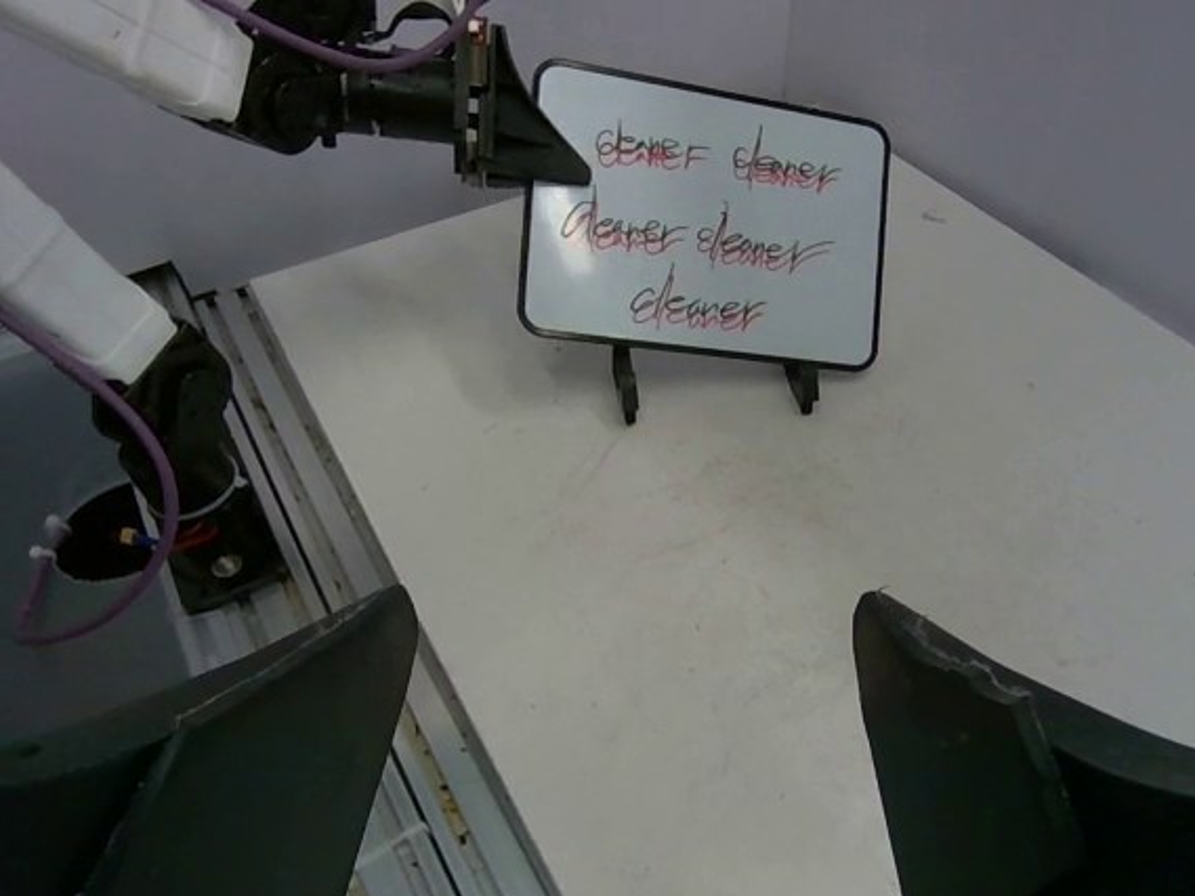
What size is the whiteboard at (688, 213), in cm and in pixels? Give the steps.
Physical size ≈ 29.0 cm
Opposite edges: (530, 196), (882, 234)
Size in pixels = √((882 − 530)² + (234 − 196)²) = 354 px
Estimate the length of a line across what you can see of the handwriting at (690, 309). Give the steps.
Physical size ≈ 8.9 cm
Opposite edges: (642, 290), (745, 331)
Size in pixels = √((745 − 642)² + (331 − 290)²) = 111 px
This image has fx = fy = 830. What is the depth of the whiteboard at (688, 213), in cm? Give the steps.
Depth = focal length × physical size ÷ size in pixels = 830 × 29.0 ÷ 354 = 68.0 cm
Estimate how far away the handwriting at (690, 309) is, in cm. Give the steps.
Depth = focal length × physical size ÷ size in pixels = 830 × 8.9 ÷ 111 = 66.5 cm
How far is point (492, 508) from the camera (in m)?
0.613
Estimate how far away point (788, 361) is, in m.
0.671
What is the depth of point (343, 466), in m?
0.641
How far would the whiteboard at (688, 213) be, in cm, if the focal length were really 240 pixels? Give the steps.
Depth = focal length × physical size ÷ size in pixels = 240 × 29.0 ÷ 354 = 19.7 cm
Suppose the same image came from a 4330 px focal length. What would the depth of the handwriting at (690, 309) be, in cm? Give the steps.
Depth = focal length × physical size ÷ size in pixels = 4330 × 8.9 ÷ 111 = 347.2 cm
